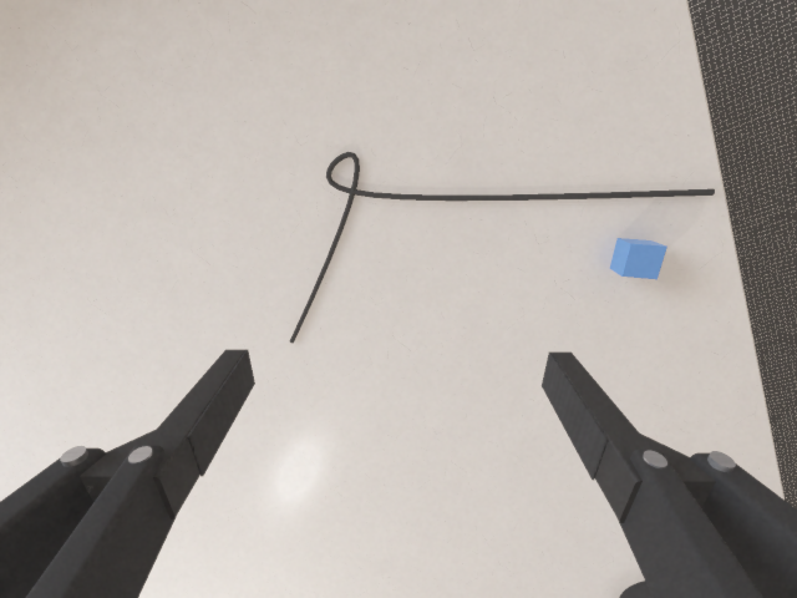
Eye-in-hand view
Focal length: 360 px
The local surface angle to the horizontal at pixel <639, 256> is 0°.
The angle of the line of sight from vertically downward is 22°.
